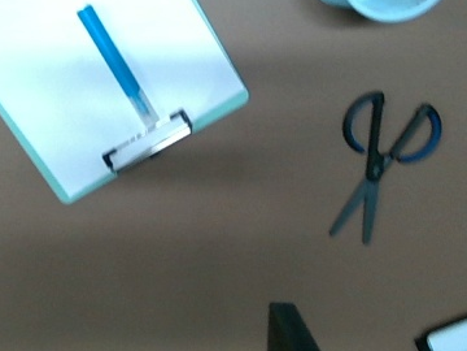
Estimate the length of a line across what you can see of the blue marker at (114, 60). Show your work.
True size ≈ 12.9 cm
Opposite edges: (83, 8), (153, 124)
Apparent size = √((153 - 83)² + (124 - 8)²) = 135 px
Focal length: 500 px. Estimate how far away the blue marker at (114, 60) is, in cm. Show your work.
Distance = focal length · true size / apparent size = 500 · 12.9 / 135 = 47.8 cm
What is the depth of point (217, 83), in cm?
48.9
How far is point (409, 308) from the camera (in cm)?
55.9
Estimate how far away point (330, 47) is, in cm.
48.1
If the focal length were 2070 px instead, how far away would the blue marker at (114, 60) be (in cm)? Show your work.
Distance = focal length · true size / apparent size = 2070 · 12.9 / 135 = 197.8 cm
